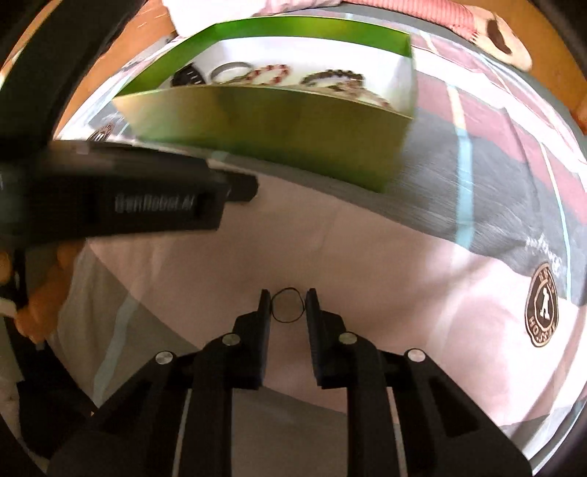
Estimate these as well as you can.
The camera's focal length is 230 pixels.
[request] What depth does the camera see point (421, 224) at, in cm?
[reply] 14.5
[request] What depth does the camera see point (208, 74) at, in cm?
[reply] 25.7
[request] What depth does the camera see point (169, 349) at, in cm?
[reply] 12.9
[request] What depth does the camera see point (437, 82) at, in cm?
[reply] 21.8
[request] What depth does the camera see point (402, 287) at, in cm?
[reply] 13.1
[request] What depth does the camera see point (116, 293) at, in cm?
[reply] 14.8
